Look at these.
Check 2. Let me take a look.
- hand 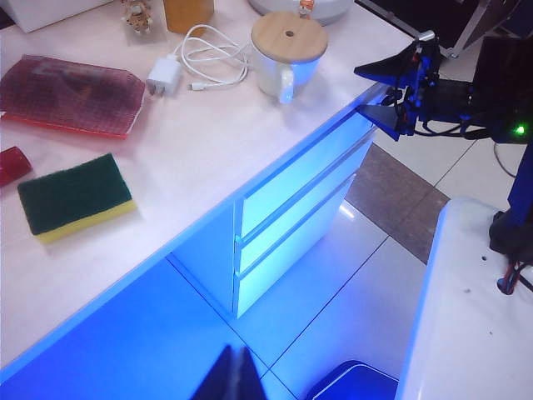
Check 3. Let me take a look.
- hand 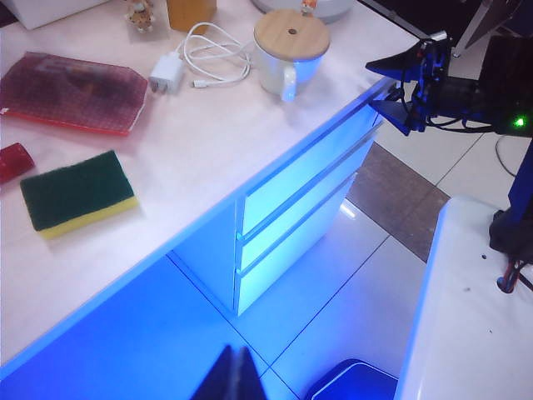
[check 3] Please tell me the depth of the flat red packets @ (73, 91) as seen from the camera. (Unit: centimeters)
Seen from the camera, the flat red packets @ (73, 91) lies at a depth of 48 centimeters.
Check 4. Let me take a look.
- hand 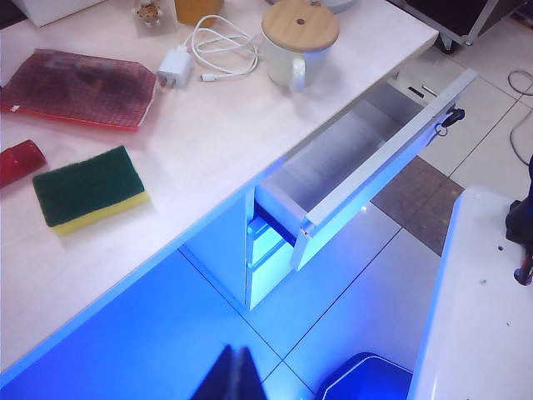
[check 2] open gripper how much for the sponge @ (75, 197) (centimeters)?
The breadth of the sponge @ (75, 197) is about 7 centimeters.
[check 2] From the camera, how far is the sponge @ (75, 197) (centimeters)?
The sponge @ (75, 197) appears at a camera distance of 41 centimeters.
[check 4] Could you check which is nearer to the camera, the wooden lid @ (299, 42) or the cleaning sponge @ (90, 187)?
Of the wooden lid @ (299, 42) and the cleaning sponge @ (90, 187), the one in front from the camera's view is the cleaning sponge.
